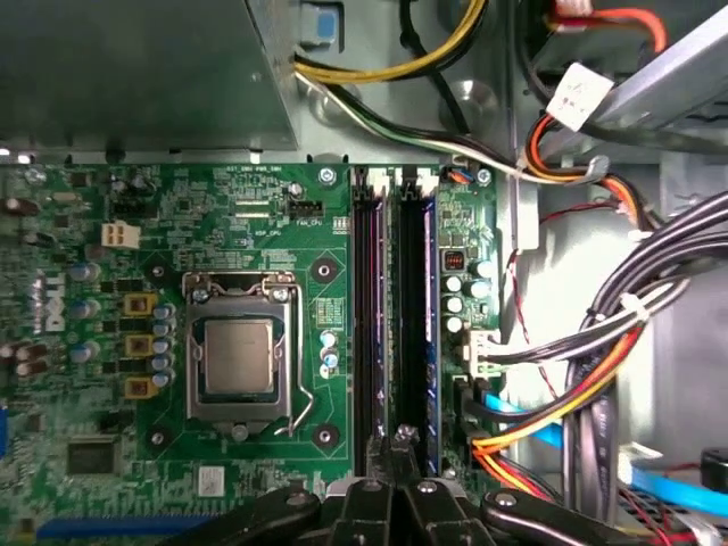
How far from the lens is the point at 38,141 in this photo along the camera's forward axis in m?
0.20

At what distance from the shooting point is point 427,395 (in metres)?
0.20

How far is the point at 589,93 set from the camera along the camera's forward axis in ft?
0.44

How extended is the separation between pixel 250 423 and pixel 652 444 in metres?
0.20

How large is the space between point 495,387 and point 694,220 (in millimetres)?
104

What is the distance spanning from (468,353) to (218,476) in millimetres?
124

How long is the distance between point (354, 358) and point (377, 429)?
0.107 feet

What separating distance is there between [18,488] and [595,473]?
240 mm

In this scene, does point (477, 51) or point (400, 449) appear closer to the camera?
point (400, 449)

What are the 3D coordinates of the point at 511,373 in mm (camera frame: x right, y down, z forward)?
(71, 45, 213)

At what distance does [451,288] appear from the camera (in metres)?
0.20

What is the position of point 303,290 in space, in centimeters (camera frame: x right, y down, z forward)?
(-2.7, 0.5, 20.7)

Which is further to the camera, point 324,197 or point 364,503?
point 324,197

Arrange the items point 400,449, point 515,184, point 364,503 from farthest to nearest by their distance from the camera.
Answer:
point 515,184 → point 400,449 → point 364,503

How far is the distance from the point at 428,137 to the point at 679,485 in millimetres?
175

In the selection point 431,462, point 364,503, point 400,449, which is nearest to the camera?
point 364,503

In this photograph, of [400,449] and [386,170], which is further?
[386,170]

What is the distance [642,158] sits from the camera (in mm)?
207

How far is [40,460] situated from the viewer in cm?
20.0

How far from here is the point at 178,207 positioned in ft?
0.68

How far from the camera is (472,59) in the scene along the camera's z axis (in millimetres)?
223

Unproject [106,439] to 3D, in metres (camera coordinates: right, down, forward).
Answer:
(-0.116, 0.073, 0.202)

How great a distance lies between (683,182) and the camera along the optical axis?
0.17 meters
